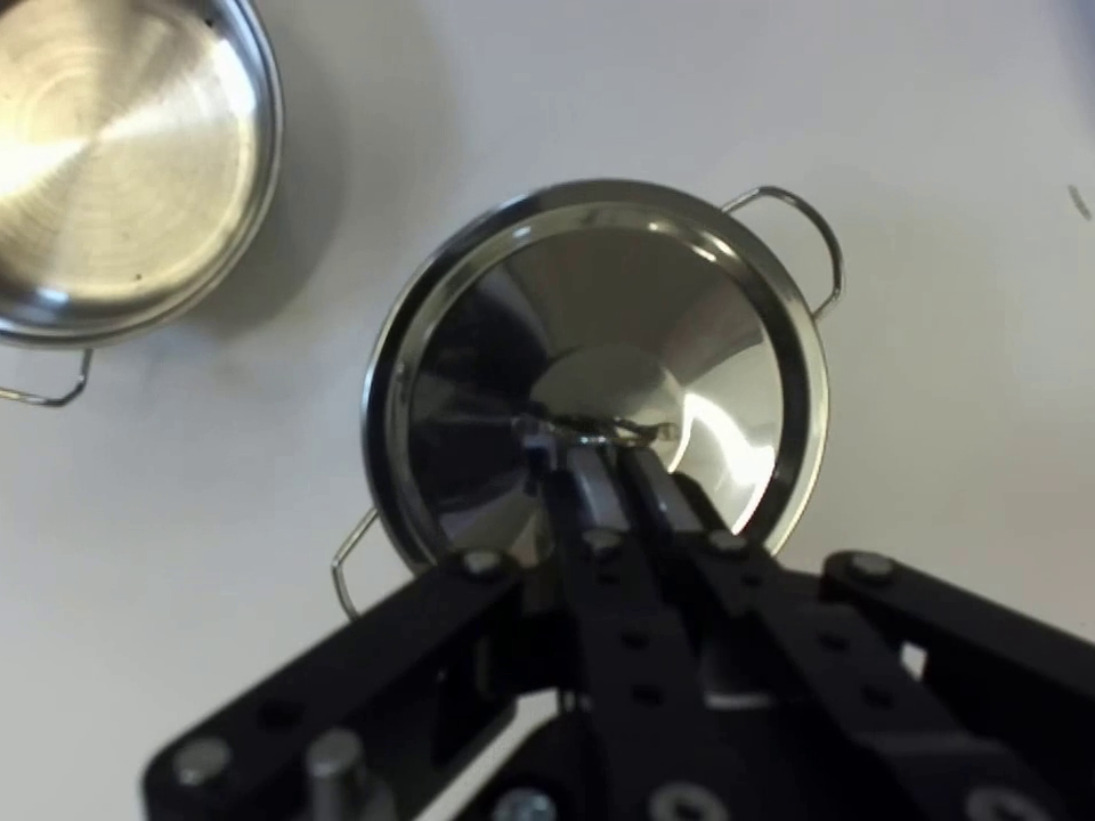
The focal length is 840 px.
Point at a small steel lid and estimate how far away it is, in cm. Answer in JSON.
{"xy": [601, 317], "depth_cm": 17.0}
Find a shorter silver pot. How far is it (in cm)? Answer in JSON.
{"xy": [39, 135], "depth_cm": 21.0}
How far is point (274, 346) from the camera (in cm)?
23.1
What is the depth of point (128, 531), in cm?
23.6
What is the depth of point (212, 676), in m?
0.247
